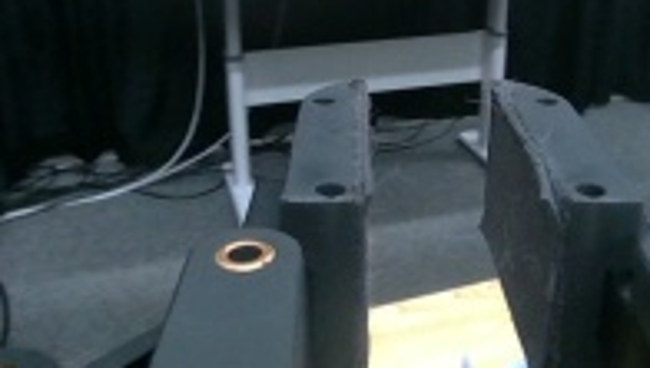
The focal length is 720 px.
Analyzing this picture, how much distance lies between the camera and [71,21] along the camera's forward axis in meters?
1.870

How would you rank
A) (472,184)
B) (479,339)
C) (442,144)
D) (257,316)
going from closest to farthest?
(257,316)
(479,339)
(472,184)
(442,144)

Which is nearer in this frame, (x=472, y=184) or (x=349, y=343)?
(x=349, y=343)

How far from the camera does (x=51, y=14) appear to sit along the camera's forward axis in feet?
6.117

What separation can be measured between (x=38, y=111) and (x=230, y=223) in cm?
64.1

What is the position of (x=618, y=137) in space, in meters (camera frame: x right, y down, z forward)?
(0.937, -0.147, 2.251)

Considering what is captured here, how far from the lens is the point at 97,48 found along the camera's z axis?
6.297 feet

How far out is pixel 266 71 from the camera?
1.848 m

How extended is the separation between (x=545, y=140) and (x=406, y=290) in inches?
58.99

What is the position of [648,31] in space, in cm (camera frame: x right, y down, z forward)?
(111.0, -52.1, 237.6)

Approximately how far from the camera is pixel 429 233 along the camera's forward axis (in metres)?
1.742

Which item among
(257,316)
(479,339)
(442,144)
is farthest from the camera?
(442,144)

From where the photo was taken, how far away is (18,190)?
76.95 inches

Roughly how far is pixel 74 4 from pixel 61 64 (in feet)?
0.569

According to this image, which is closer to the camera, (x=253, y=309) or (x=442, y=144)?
(x=253, y=309)

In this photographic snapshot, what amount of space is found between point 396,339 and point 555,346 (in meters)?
0.427

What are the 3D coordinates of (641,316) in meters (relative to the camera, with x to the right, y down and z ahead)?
(0.030, 0.013, 0.068)

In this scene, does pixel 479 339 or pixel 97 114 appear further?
pixel 97 114

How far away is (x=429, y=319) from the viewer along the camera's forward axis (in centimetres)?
51.4

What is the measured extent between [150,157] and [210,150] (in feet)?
0.579

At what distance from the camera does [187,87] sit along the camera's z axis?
198.0cm

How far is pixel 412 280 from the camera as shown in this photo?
1.589m

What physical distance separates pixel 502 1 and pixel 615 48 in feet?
2.231
